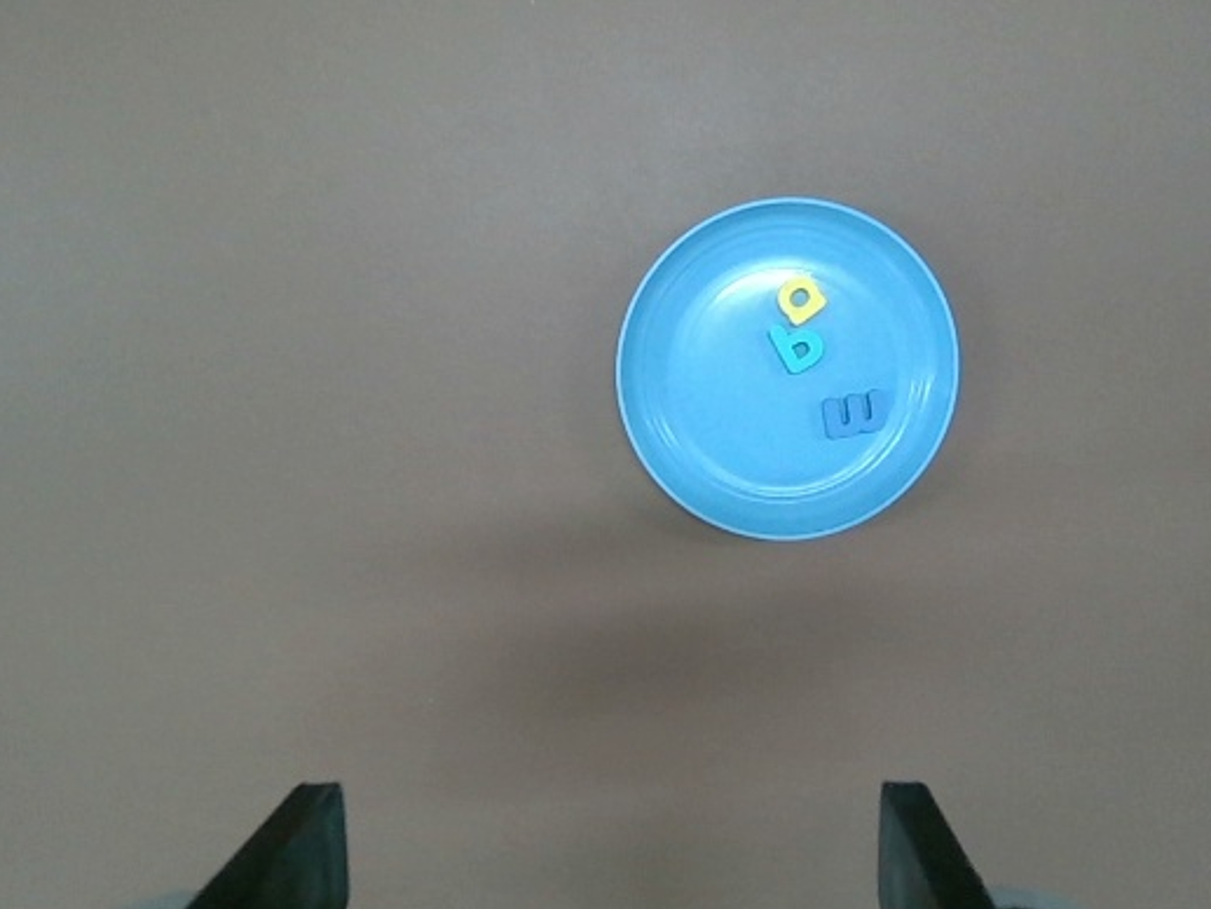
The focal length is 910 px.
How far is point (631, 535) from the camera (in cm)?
56.2
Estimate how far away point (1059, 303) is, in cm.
53.8
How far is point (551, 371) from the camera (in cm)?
54.6
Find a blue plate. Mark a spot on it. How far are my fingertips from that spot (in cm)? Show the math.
Where the fingertips would meet: at (615, 803), depth ≈ 16.4 cm
Blue plate: at (788, 345), depth ≈ 53.4 cm
Ahead = object depth - fingertip depth = 53.4 - 16.4 = 37.0 cm
Right of the fingertips ≈ 7.8 cm
Down from the fingertips ≈ -12.9 cm
Distance = sqrt(ahead^2 + right^2 + down^2) = sqrt(37.0^2 + 7.8^2 + (-12.9)^2) = 40.0 cm
